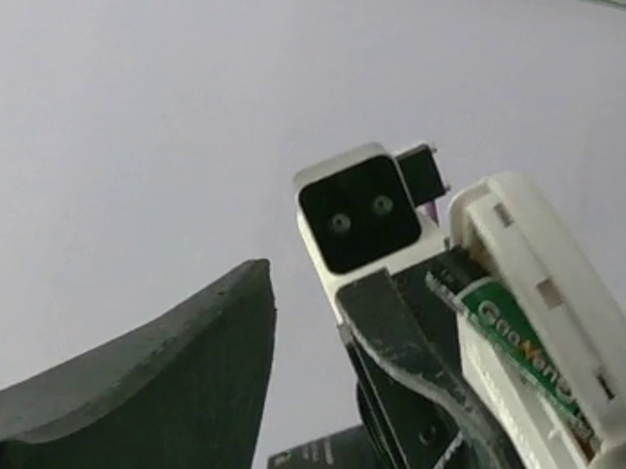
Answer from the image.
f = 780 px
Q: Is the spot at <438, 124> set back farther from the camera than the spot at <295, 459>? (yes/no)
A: Yes.
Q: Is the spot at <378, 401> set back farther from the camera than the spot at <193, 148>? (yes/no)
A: No.
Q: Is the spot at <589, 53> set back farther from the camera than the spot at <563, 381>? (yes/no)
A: Yes.
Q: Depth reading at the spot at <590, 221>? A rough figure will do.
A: 73cm.
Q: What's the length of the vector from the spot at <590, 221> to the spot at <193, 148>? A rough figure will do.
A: 38cm.
